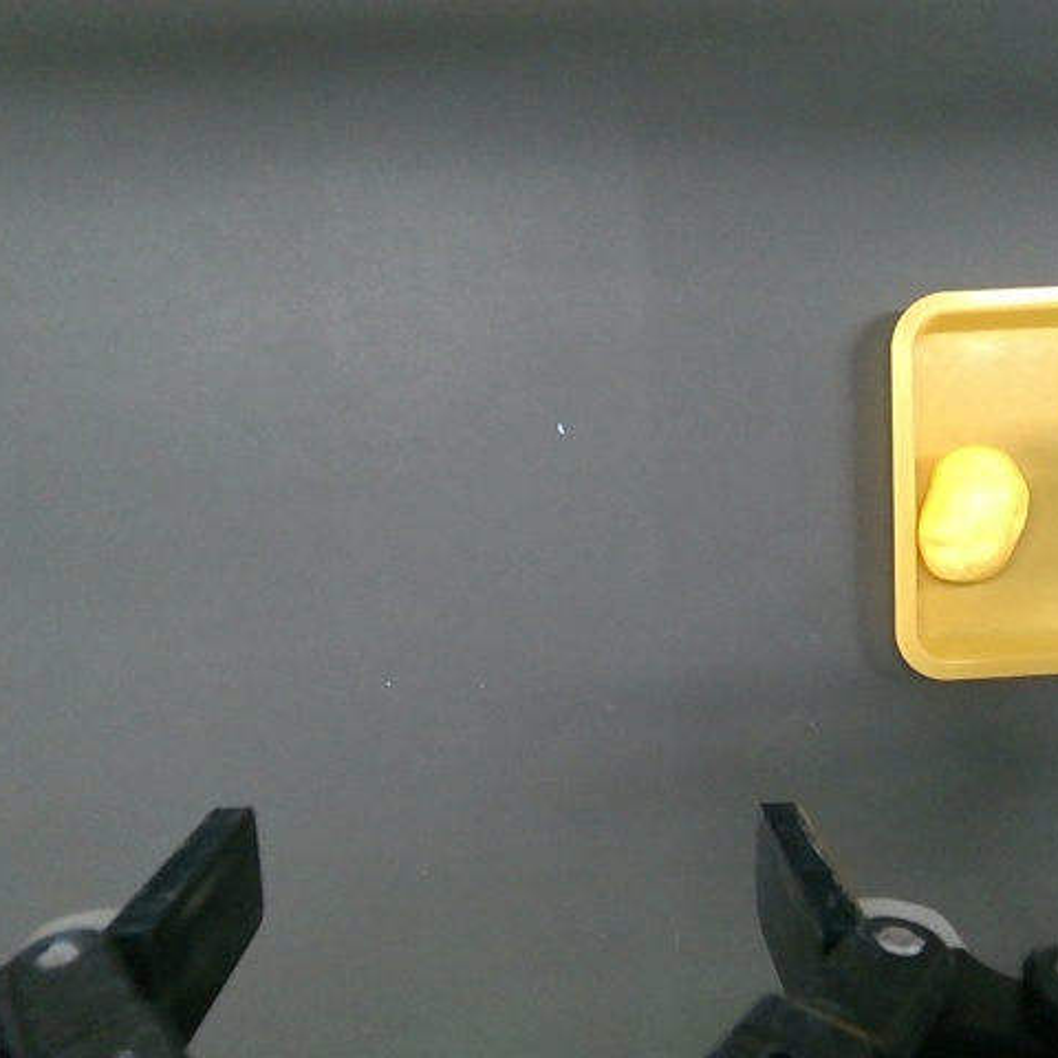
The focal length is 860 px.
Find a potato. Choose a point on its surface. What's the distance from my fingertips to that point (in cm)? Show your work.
Where the fingertips would meet: pixel (510, 861), depth ≈ 16.4 cm
Potato: pixel (977, 501), depth ≈ 54.4 cm
Ahead = object depth - fingertip depth = 54.4 - 16.4 = 38.0 cm
Right of the fingertips ≈ 27.5 cm
Down from the fingertips ≈ -8.6 cm
Straight-line distance = sqrt(ahead^2 + right^2 + down^2) = sqrt(38.0^2 + 27.5^2 + (-8.6)^2) = 47.7 cm
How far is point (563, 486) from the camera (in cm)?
60.0
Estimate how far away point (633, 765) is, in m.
0.62
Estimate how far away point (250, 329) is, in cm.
59.0
